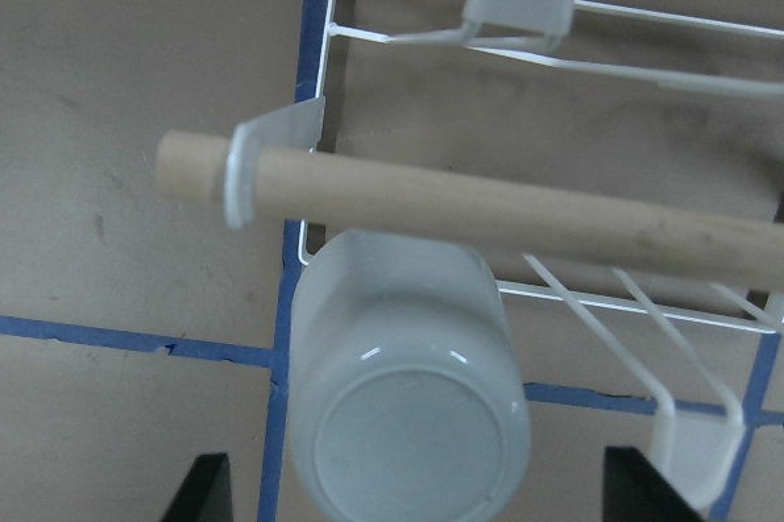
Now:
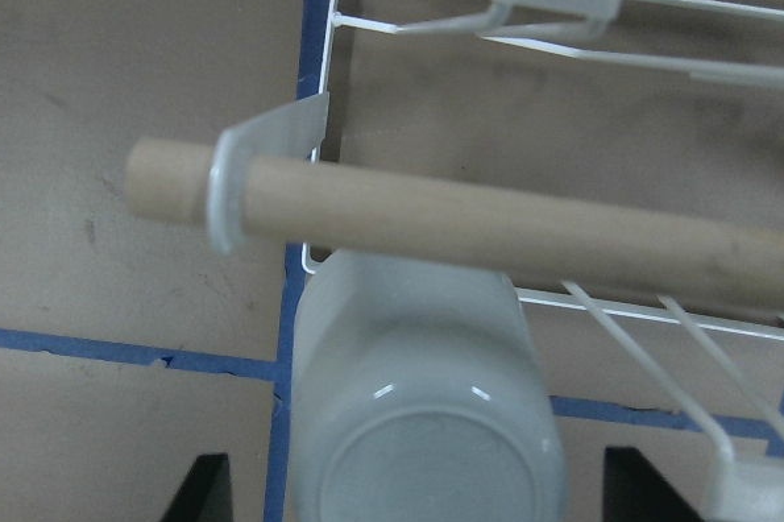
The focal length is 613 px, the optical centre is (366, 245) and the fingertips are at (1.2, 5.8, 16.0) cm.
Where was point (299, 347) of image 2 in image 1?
[297, 325]
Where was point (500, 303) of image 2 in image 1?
[476, 283]
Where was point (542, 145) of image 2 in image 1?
[522, 147]
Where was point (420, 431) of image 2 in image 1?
[403, 387]
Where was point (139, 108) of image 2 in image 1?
[146, 108]
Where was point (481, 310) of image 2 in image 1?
[459, 288]
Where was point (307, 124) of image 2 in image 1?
[305, 125]
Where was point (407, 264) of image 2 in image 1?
[392, 245]
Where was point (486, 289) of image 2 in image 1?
[463, 269]
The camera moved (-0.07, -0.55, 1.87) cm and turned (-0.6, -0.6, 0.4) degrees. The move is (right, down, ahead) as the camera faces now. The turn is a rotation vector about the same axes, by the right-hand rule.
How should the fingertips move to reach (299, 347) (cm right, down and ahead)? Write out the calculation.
Match in image 1: (297, 325)
Lens distortion: small
With the camera's turn undone = (297, 325) rotated by (0.6, 0.6, -0.4) degrees = (304, 319)
Parallax in y = 319 - 347 = -28 px
Pixels from centre = 319 - 245 = 74 px
Depth = (focal length × move down - pixels from centre × move ahead) / parallax = (613 × (-0.55) - 74 × 1.87) / (-28) = (-337.15 - 138.38) / (-28) = -475.53 / (-28) = 17.0 cm
Right of the camera = (x - centre x) × depth / focal length = (299 - 366) × 17.0 / 613 = -1.9 cm
Down from the camera = (y - centre y) × depth / focal length = (347 - 245) × 17.0 / 613 = 2.8 cm
From the fingertips = (right, down, depth) - fingertips = (-1.9, 2.8, 17.0) - (1.2, 5.8, 16.0) = (-3.1, -3.0, 1.0) cm
Between the fingers? no
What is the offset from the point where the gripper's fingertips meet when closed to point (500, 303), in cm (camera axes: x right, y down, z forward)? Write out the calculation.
Match in image 1: (476, 283)
Lens distortion: small
With the camera's turn undone = (476, 283) rotated by (0.6, 0.6, -0.4) degrees = (483, 276)
Parallax in y = 276 - 303 = -27 px
Pixels from centre = 276 - 245 = 31 px
Depth = (focal length × move down - pixels from centre × move ahead) / parallax = (613 × (-0.55) - 31 × 1.87) / (-27) = (-337.15 - 57.97) / (-27) = -395.12 / (-27) = 14.6 cm
Right of the camera = (x - centre x) × depth / focal length = (500 - 366) × 14.6 / 613 = 3.2 cm
Down from the camera = (y - centre y) × depth / focal length = (303 - 245) × 14.6 / 613 = 1.4 cm
From the fingertips = (right, down, depth) - fingertips = (3.2, 1.4, 14.6) - (1.2, 5.8, 16.0) = (2.0, -4.4, -1.4) cm
Between the fingers? no
